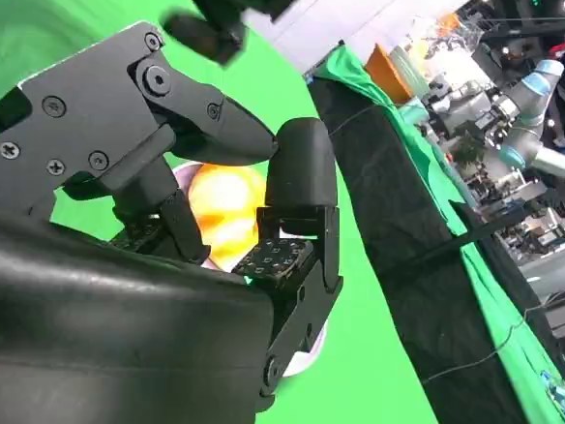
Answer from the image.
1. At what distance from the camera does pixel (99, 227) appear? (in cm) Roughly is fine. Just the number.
25
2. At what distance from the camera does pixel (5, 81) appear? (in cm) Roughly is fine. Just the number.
25
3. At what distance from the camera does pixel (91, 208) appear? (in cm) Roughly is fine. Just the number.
25
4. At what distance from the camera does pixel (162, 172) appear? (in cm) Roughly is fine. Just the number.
12
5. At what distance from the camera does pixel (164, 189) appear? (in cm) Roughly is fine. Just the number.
13
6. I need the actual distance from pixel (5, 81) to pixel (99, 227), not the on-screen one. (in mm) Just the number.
118
